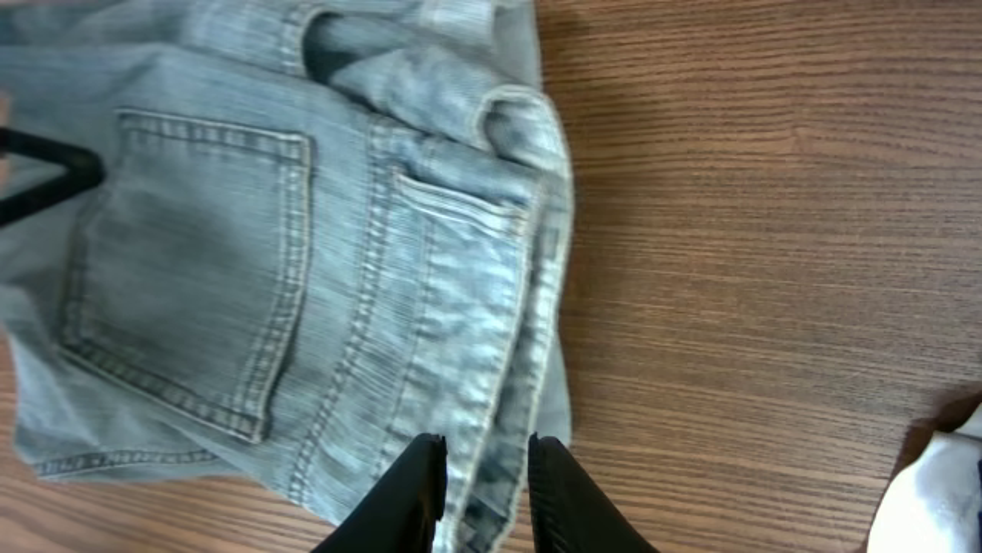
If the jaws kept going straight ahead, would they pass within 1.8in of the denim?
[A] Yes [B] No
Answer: [B]
